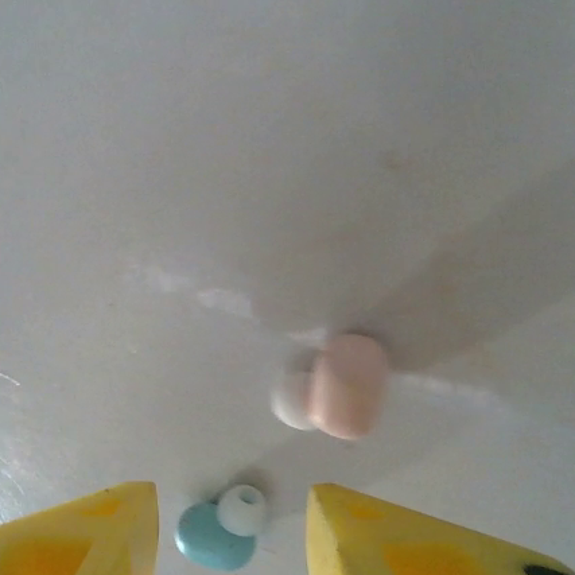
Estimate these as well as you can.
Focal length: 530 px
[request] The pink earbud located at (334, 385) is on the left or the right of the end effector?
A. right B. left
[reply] A. right
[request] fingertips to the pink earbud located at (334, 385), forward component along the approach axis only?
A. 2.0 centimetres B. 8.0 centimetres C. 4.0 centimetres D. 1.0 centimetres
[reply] A. 2.0 centimetres
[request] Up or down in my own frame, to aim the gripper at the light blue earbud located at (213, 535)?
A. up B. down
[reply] B. down
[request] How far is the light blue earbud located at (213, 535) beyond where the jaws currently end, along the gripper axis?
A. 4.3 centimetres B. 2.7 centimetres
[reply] B. 2.7 centimetres
